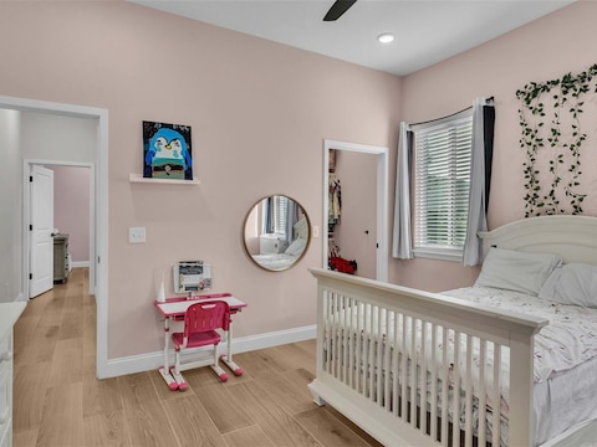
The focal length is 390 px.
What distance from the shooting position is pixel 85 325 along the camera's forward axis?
13.8ft

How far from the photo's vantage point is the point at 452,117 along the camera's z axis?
395 centimetres

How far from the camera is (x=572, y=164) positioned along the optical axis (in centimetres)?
310

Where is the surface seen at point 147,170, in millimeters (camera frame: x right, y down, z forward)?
(-1205, -421, 3050)

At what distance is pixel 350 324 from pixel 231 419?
3.08ft

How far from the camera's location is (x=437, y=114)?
4.18 metres

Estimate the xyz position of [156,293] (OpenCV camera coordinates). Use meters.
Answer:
(-1.17, 0.58, 3.15)

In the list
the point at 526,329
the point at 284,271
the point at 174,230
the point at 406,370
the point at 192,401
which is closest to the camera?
the point at 526,329

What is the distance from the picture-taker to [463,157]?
399cm

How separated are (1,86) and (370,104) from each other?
10.9ft

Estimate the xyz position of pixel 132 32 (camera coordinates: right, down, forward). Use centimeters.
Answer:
(-131, -150, 302)

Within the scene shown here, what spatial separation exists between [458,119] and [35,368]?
14.6 ft

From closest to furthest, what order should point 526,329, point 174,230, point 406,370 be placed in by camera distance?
point 526,329 < point 406,370 < point 174,230

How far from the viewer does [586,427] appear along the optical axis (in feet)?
5.90

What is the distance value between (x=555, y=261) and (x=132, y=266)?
3.34 metres

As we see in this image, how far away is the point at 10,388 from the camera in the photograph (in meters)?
1.56

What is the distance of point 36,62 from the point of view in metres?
2.70

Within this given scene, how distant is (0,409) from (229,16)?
307 centimetres

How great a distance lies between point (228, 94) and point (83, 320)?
309cm

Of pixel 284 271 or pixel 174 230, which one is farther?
pixel 284 271

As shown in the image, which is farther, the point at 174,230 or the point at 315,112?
the point at 315,112

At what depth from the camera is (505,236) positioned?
3.47 m

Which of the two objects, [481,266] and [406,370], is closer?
[406,370]
